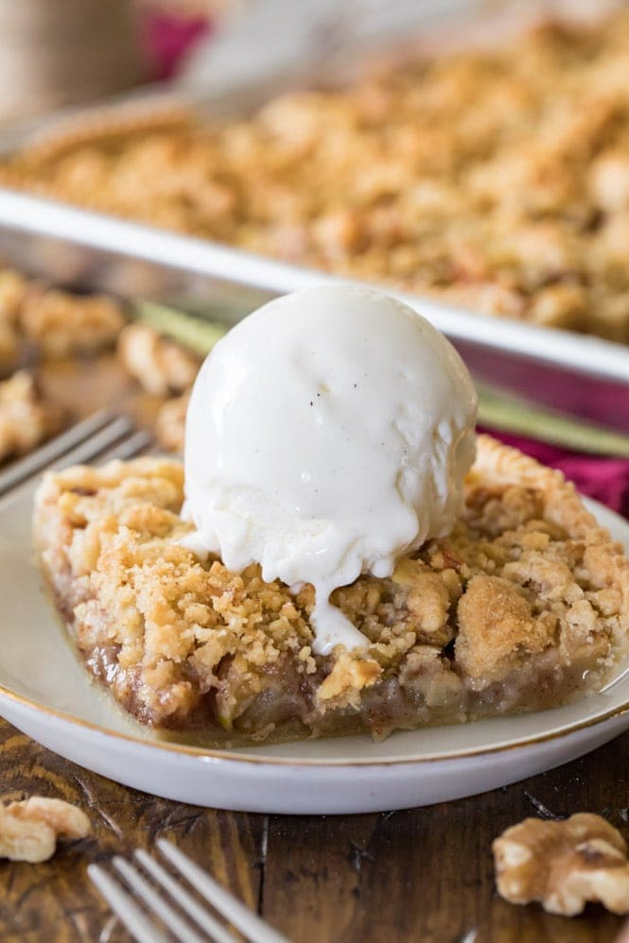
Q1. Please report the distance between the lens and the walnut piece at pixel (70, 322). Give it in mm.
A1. Around 501 millimetres.

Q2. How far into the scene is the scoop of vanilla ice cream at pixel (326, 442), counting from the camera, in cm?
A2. The depth is 34.7 centimetres.

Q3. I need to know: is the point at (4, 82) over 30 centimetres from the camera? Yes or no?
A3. Yes

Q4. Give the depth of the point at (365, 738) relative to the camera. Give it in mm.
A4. 343 millimetres from the camera.

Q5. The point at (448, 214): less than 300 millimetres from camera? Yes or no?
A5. No

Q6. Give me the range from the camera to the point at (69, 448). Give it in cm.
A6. Close to 44.5 centimetres.

